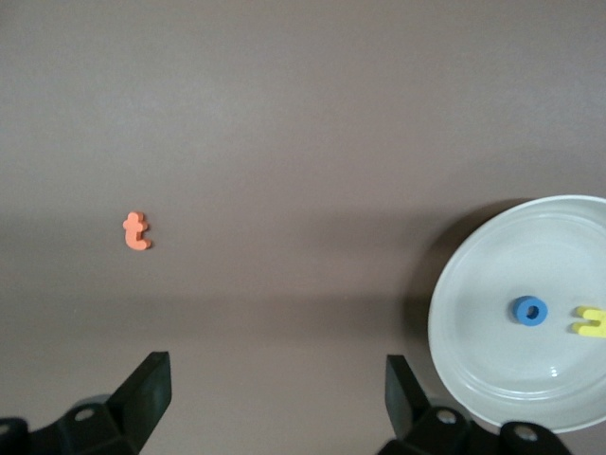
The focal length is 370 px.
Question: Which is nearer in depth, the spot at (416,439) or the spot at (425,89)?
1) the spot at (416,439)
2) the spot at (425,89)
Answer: 1

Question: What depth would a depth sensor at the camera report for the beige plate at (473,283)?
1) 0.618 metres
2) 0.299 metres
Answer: 2

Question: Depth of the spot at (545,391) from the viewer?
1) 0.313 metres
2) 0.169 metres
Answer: 1

